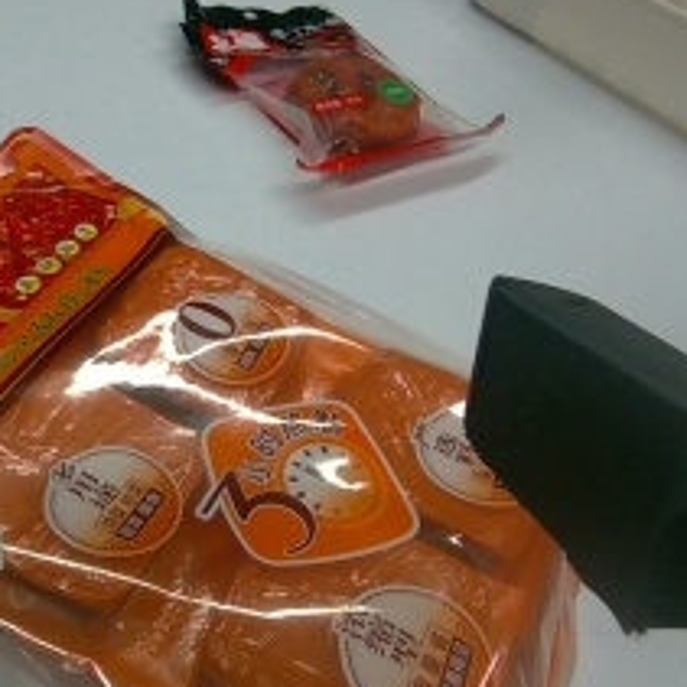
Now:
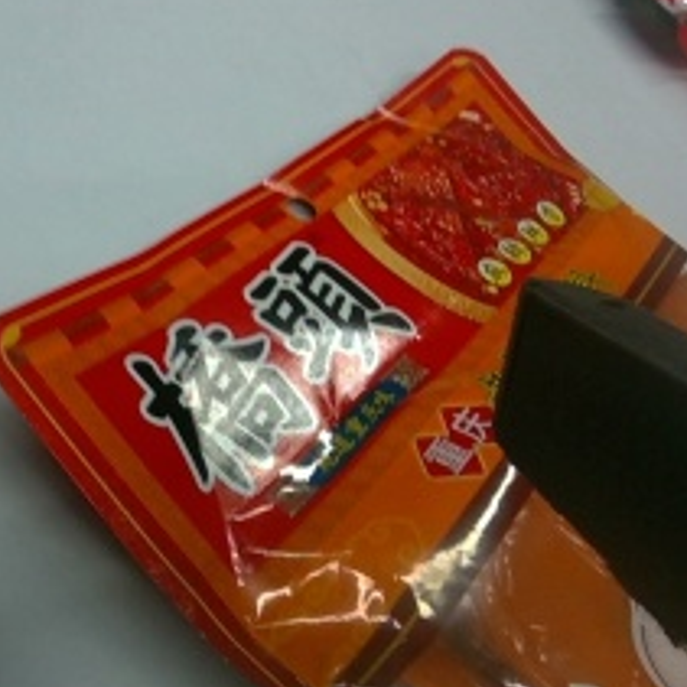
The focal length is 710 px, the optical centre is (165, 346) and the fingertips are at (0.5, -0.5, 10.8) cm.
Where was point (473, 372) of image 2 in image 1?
out of view
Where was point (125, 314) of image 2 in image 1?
out of view
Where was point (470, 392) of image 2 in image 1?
out of view
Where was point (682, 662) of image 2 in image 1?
[73, 504]
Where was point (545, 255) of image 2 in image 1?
[71, 262]
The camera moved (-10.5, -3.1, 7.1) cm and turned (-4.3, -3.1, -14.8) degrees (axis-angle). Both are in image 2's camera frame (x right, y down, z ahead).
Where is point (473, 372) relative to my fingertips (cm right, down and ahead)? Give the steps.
Match in image 1: out of view, so can't triangulate
Depth by eye ≈ 14.9 cm
Right of the camera = (x - centre x) · depth / focal length = (473 - 165) · 14.9 / 710 = 6.5 cm
Down from the camera = (y - centre y) · depth / focal length = (372 - 346) · 14.9 / 710 = 0.5 cm
Offset = (right, down, depth) - fingertips = (6.5, 0.5, 14.9) - (0.5, -0.5, 10.8) = (6.0, 1.0, 4.1) cm
Between the fingers? no
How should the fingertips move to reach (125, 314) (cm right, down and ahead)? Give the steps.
Match in image 1: out of view, so can't triangulate
Depth by eye ≈ 13.7 cm
Right of the camera = (x - centre x) · depth / focal length = (125 - 165) · 13.7 / 710 = -0.8 cm
Down from the camera = (y - centre y) · depth / focal length = (314 - 346) · 13.7 / 710 = -0.6 cm
Offset = (right, down, depth) - fingertips = (-0.8, -0.6, 13.7) - (0.5, -0.5, 10.8) = (-1.3, -0.1, 2.9) cm
Between the fingers? no
